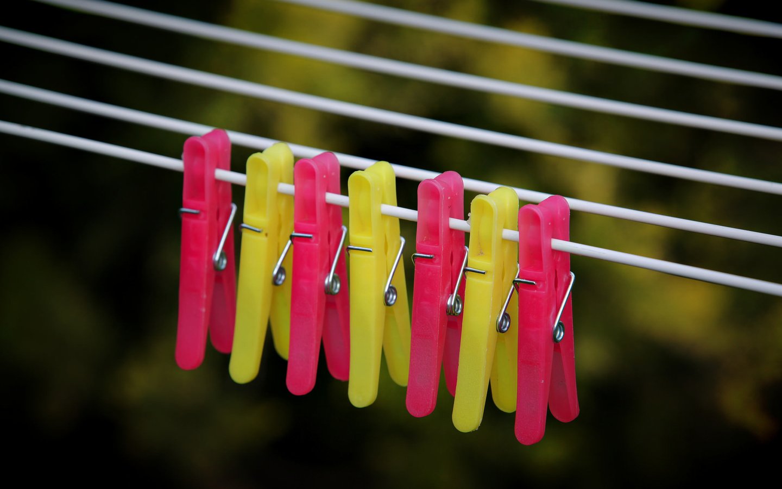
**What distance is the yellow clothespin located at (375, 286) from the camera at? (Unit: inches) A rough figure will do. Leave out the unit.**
14

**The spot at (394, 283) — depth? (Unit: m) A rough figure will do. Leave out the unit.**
0.38

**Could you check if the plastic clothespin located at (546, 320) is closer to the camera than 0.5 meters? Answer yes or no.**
yes

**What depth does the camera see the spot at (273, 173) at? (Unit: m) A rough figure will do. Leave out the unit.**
0.38

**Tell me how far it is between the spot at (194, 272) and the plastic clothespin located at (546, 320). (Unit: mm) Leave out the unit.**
116

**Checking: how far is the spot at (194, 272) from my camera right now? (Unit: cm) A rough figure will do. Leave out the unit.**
39

